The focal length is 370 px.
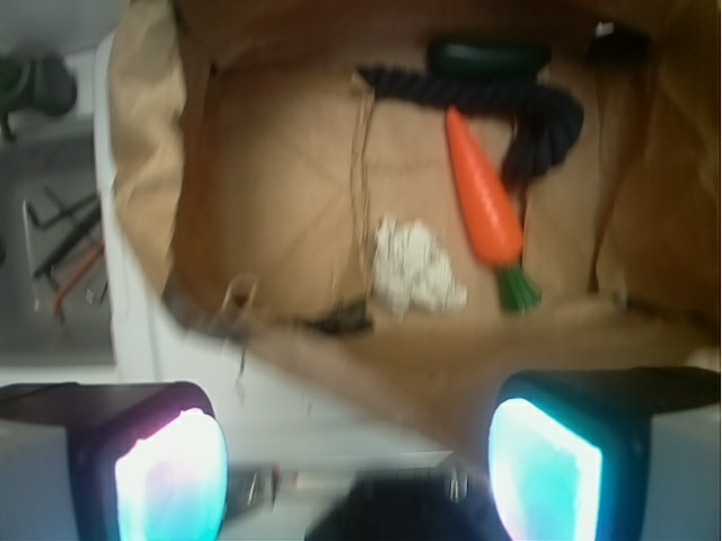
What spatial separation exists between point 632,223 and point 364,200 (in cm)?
16.1

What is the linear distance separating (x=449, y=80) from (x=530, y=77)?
48 millimetres

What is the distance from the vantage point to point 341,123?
24.1cm

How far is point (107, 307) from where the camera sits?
0.825 ft

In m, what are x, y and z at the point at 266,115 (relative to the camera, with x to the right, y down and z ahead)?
(-0.051, -0.107, 0.245)

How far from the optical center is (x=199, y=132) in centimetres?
23.0

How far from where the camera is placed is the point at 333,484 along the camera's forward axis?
0.234 m

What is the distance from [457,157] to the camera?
22.7cm

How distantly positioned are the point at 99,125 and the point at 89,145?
0.016 meters

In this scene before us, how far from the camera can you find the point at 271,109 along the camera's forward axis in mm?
245

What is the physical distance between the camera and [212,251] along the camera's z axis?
0.241m

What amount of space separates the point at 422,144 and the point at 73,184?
0.246 m

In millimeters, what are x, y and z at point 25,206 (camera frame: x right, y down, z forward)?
(-236, -51, 257)

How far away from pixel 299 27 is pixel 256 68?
0.134ft

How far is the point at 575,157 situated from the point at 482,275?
0.323 ft

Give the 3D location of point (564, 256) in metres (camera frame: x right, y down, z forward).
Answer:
(0.141, -0.012, 0.231)

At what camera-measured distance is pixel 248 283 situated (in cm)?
24.4

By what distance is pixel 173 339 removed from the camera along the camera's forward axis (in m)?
0.244
